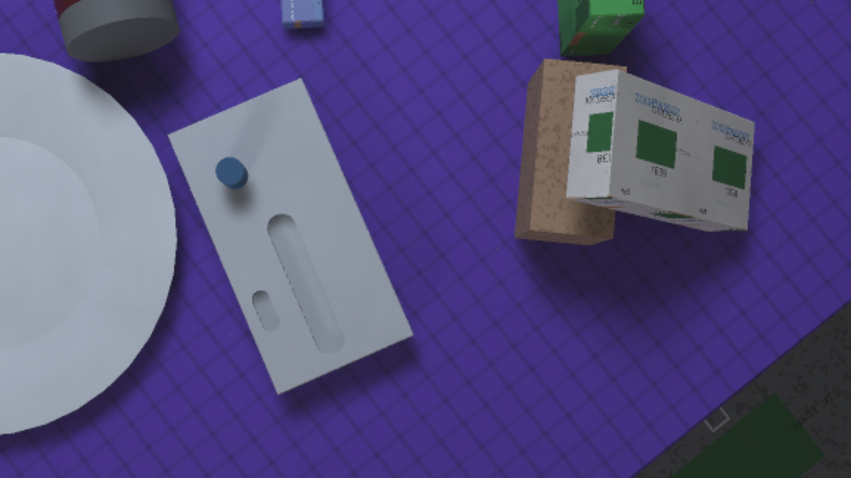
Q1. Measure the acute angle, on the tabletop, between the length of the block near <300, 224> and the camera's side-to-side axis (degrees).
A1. 66°.

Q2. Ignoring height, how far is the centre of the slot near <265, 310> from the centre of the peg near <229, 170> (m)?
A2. 0.070 m.

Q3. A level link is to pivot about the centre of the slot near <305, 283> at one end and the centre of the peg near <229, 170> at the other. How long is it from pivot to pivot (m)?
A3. 0.065 m.

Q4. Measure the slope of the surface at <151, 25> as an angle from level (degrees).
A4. 90°.

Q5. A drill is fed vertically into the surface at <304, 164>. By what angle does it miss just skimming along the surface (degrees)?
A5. 90°.

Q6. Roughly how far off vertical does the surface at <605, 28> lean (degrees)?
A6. 0°.

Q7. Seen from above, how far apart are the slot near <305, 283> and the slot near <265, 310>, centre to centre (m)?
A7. 0.024 m.

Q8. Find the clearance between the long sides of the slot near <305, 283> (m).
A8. 0.014 m.

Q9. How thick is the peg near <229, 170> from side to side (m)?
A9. 0.014 m.

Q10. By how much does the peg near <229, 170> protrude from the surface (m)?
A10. 0.017 m.

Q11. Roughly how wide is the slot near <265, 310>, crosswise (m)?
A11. 0.009 m.

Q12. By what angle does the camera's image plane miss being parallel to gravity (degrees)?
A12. 85°.

